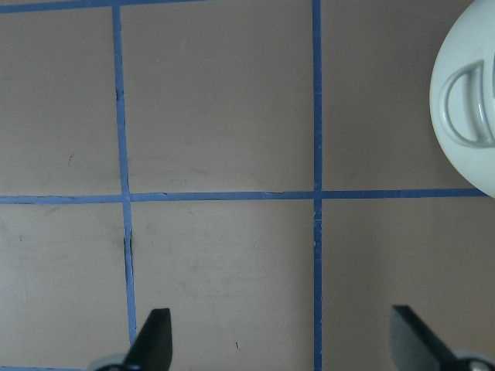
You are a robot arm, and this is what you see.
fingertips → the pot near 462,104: 261 millimeters
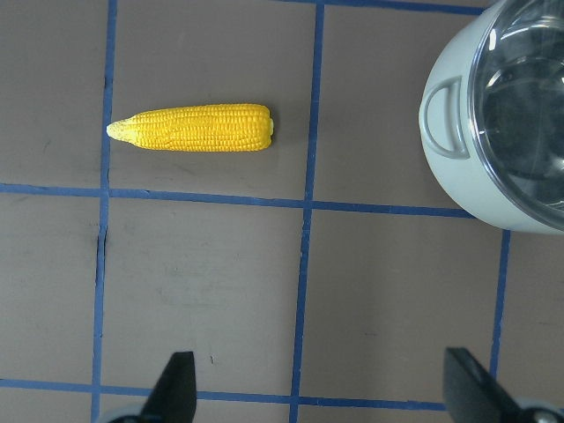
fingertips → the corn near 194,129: 328 millimeters
